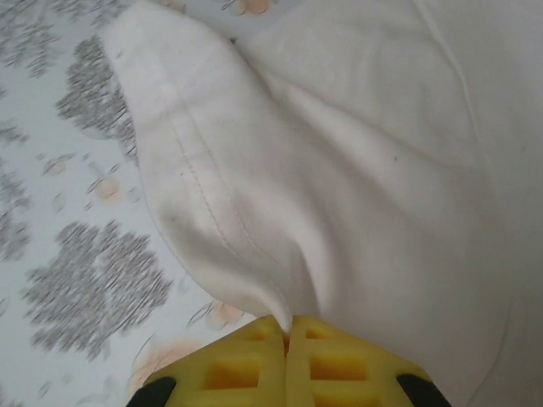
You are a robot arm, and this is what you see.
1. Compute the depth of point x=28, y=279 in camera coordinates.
Roughly 160 millimeters
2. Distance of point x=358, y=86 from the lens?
Roughly 175 millimeters
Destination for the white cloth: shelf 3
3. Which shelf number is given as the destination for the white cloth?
The white cloth should go to shelf 3.
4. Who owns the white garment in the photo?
The photo can't show who owns it, so I can't tell.
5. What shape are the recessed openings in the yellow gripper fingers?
Roughly rectangular
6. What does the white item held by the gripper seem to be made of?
It seems to be made of soft woven or knitted fabric.
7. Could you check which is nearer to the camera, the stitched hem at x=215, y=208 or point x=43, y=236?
The stitched hem at x=215, y=208
